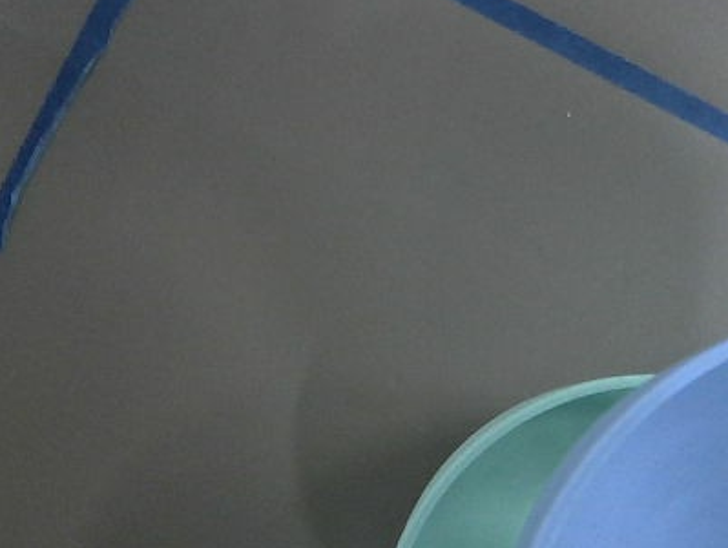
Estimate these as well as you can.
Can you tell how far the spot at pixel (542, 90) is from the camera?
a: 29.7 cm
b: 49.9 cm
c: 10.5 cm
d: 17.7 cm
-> a
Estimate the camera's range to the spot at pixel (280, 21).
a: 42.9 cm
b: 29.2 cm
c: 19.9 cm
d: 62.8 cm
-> b
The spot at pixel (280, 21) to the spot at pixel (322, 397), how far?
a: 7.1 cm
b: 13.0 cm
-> b
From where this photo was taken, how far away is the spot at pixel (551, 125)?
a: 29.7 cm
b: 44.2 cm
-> a
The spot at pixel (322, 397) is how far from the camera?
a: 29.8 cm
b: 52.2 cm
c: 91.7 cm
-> a
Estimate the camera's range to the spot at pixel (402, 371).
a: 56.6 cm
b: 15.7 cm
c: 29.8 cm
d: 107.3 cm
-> c
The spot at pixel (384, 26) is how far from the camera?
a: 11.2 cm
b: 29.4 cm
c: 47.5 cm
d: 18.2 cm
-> b
